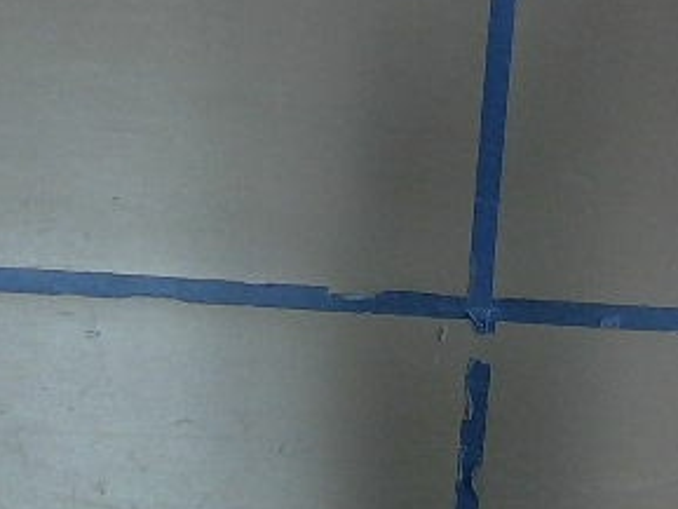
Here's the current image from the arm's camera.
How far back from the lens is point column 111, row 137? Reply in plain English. Somewhere near 17.1 in.
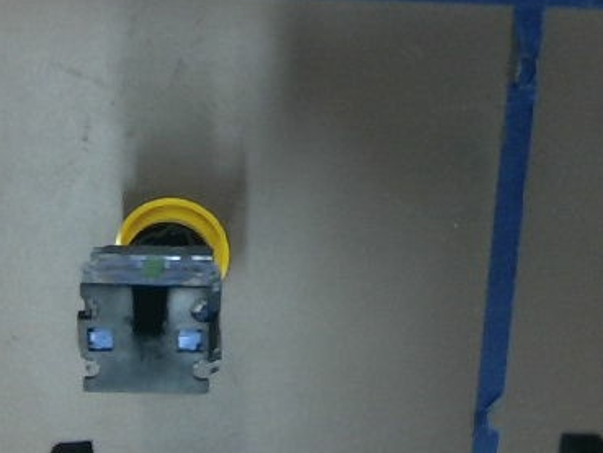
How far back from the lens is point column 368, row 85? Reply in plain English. Somewhere near 10.0 in.
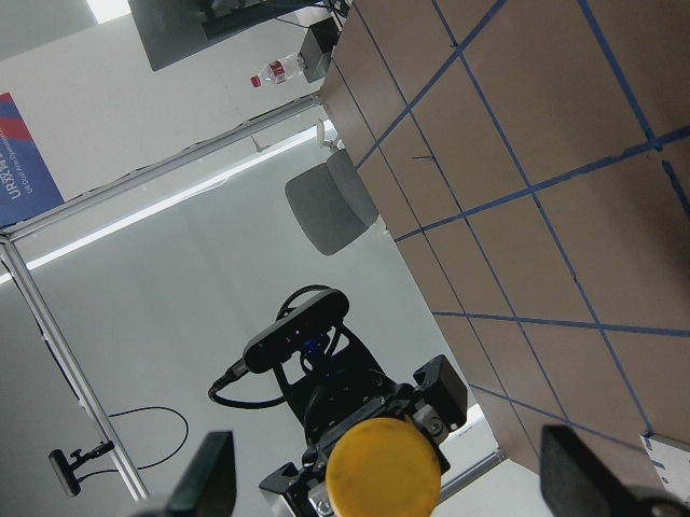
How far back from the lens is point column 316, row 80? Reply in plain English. Somewhere near 58.3 in.
